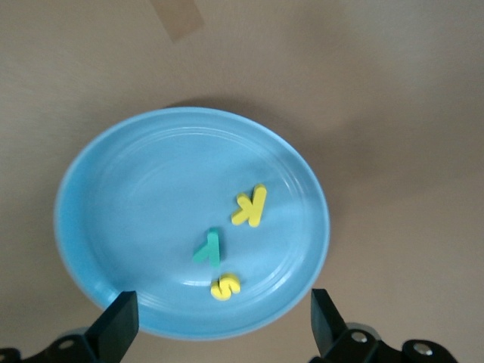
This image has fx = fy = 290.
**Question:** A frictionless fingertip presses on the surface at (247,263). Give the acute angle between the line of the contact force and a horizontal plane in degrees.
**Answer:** 87

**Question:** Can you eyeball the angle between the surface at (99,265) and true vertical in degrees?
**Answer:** 45

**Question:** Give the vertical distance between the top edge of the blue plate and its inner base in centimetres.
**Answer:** 2

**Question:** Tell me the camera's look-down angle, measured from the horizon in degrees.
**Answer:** 68

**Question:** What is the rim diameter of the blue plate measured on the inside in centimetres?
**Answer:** 19

